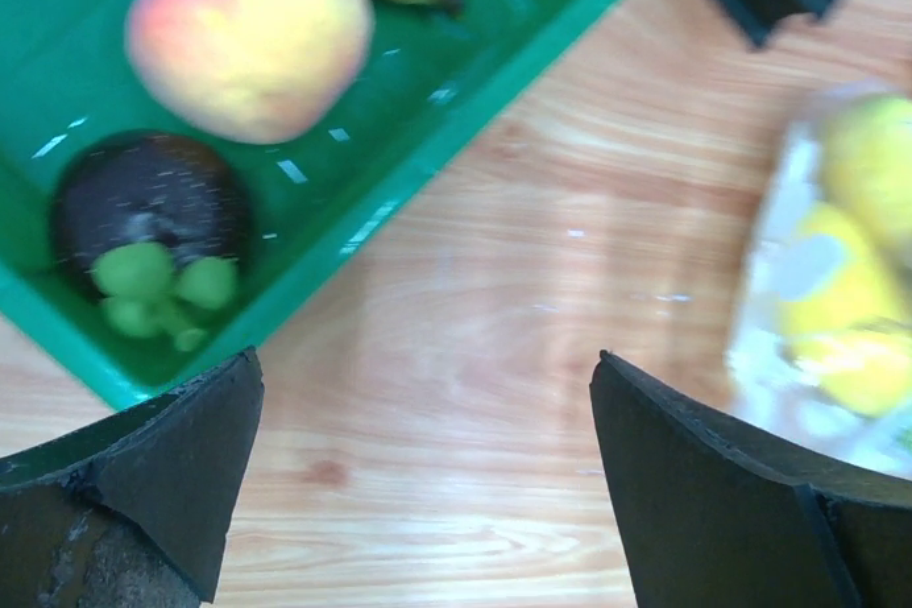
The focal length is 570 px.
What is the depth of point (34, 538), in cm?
6.2
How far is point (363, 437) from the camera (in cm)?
25.5
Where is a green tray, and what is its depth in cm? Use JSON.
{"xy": [0, 86], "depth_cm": 21.0}
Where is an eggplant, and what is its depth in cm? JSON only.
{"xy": [152, 232], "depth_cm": 17.3}
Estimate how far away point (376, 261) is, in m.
0.25
